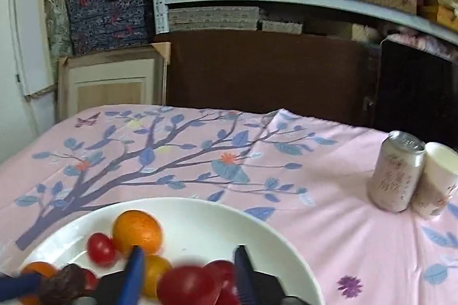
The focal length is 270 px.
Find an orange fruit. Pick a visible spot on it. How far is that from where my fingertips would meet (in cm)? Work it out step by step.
Where the fingertips would meet: pixel (192, 259), depth ≈ 12.9 cm
Orange fruit: pixel (134, 227), depth ≈ 22.3 cm
Forward = object depth - fingertip depth = 22.3 - 12.9 = 9.4 cm
Right of the fingertips ≈ -4.9 cm
Down from the fingertips ≈ -0.1 cm
Straight-line distance = √(forward² + right² + down²) = √(9.4² + (-4.9)² + (-0.1)²) = 10.6 cm
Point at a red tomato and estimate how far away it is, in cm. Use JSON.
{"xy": [187, 290], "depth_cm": 16.0}
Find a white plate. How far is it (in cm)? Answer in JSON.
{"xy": [201, 231], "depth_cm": 25.9}
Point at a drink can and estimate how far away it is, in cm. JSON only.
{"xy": [401, 158], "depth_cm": 24.1}
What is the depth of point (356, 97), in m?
0.867
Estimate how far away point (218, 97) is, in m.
1.088
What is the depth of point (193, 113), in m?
0.538
